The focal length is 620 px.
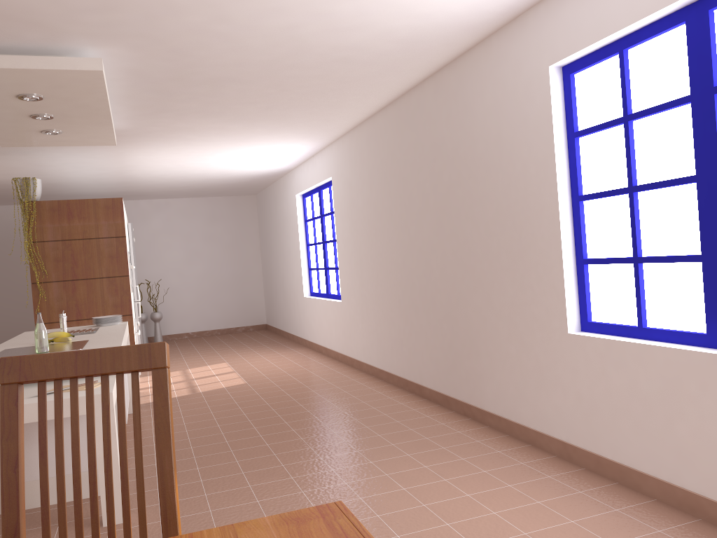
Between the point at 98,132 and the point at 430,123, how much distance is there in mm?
2617

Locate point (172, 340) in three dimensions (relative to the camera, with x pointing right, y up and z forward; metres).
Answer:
(-3.25, -1.26, 10.87)

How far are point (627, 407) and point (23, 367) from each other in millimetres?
2641

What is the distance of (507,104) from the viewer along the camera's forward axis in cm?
370

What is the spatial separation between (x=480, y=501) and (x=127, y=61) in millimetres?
3185

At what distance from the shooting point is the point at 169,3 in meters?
3.00

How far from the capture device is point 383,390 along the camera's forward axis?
18.2 feet

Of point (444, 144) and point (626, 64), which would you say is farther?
point (444, 144)

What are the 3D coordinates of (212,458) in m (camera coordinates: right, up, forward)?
(-0.93, -1.21, 3.96)

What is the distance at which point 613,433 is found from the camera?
3074 mm

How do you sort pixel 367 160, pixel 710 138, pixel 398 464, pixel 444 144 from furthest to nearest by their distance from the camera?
pixel 367 160 > pixel 444 144 > pixel 398 464 > pixel 710 138

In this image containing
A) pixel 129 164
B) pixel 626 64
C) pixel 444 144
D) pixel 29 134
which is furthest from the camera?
pixel 129 164

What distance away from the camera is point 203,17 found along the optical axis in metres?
3.20

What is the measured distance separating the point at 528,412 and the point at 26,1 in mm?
3425

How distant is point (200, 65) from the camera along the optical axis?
12.9ft

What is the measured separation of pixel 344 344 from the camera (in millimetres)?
7134

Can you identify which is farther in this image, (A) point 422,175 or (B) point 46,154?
(B) point 46,154

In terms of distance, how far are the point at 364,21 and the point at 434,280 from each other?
2.09 m

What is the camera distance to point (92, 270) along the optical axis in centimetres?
622

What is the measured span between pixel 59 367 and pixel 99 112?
11.6ft

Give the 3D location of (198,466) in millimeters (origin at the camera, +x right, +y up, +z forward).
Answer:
(-987, -1216, 3829)

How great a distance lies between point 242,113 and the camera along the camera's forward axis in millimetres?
5253

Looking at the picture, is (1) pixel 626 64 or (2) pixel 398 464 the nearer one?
(1) pixel 626 64
